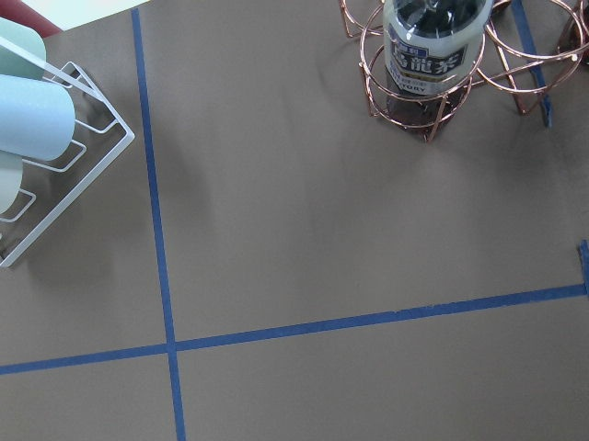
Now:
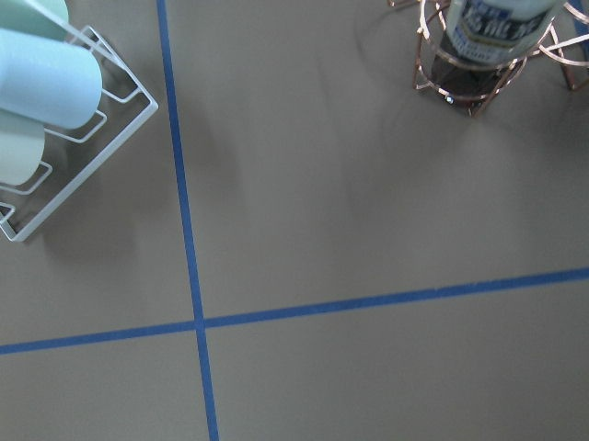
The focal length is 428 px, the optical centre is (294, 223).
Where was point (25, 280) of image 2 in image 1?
[9, 304]
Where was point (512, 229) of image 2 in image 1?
[468, 250]
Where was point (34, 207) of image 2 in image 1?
[19, 234]
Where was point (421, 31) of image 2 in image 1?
[361, 65]
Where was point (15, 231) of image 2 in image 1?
[2, 257]
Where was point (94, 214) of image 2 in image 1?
[74, 240]
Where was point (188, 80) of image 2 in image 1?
[162, 111]
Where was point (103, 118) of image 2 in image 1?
[83, 148]
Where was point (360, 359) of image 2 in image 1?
[324, 380]
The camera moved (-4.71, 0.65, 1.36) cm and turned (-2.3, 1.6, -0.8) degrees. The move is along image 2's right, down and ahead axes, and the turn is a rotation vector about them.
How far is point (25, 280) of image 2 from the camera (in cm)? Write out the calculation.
In image 1: (9, 304)
Lens distortion: small
With the camera's turn undone = (9, 304) rotated by (2.3, -1.6, 0.8) degrees = (-8, 284)
Shift in x = -8 - 25 = -33 px
Pixels from centre = -8 - 294 = -302 px
Depth = (focal length · move right - pixels from centre · move ahead) / shift = (428 · (-4.71) - (-302) · 1.36) / (-33) = (-2015.88 - (-410.72)) / (-33) = -1605.16 / (-33) = 48.6 cm
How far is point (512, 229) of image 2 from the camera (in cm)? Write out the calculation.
In image 1: (468, 250)
Lens distortion: small
With the camera's turn undone = (468, 250) rotated by (2.3, -1.6, 0.8) degrees = (454, 235)
Shift in x = 454 - 512 = -58 px
Pixels from centre = 454 - 294 = 160 px
Depth = (focal length · move right - pixels from centre · move ahead) / shift = (428 · (-4.71) - 160 · 1.36) / (-58) = (-2015.88 - 217.6) / (-58) = -2233.48 / (-58) = 38.5 cm
